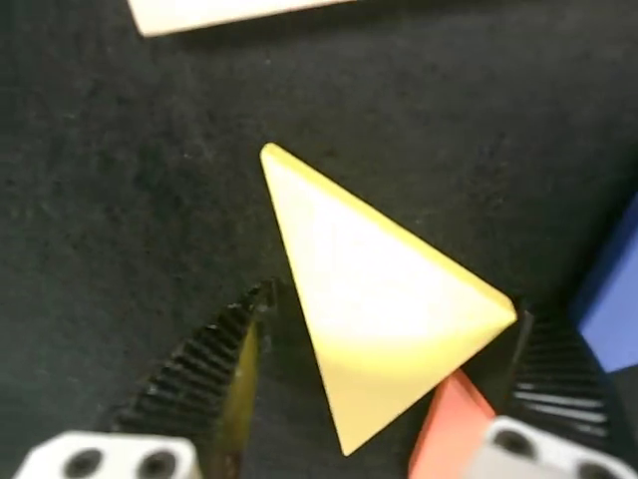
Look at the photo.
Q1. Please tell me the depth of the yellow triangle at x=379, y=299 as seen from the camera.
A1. ~109 millimetres

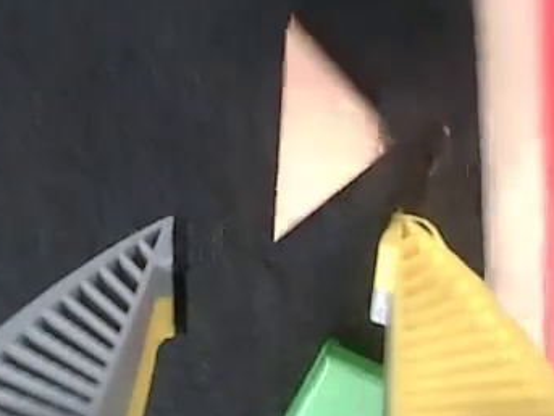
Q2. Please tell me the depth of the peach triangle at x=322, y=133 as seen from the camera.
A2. ~157 millimetres

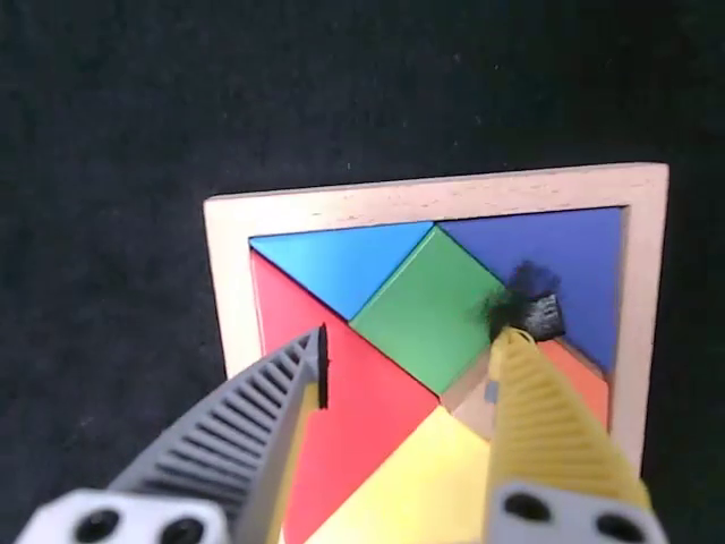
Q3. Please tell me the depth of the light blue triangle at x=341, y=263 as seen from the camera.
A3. ~131 millimetres

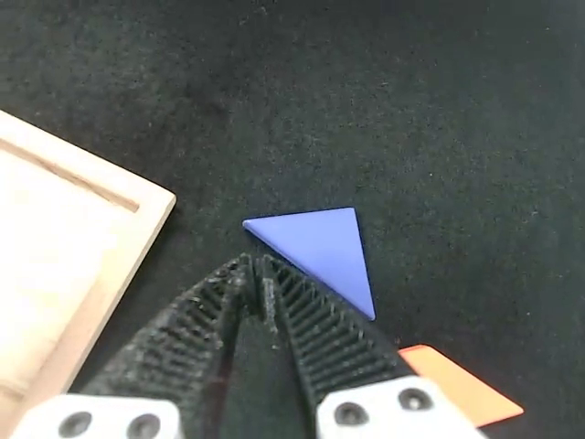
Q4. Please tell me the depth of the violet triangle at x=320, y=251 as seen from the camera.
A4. ~171 millimetres

